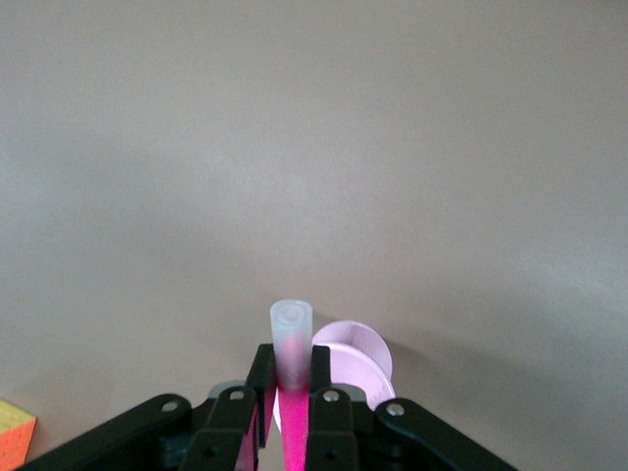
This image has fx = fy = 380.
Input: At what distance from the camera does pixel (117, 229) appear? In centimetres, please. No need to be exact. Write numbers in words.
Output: Forty-two centimetres.
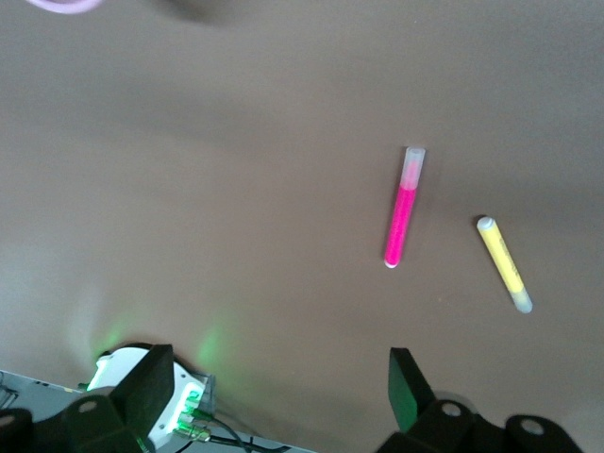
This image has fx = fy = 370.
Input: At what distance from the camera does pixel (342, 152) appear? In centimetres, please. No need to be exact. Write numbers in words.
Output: Thirty-three centimetres.
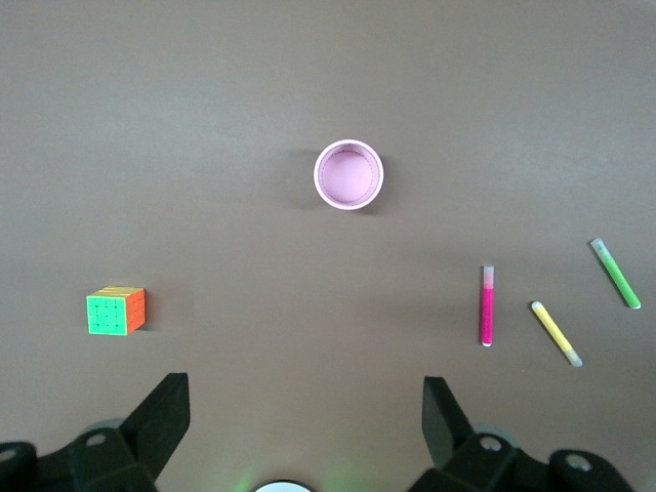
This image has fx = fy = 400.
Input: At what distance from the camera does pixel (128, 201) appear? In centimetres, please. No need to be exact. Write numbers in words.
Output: Sixty-two centimetres.
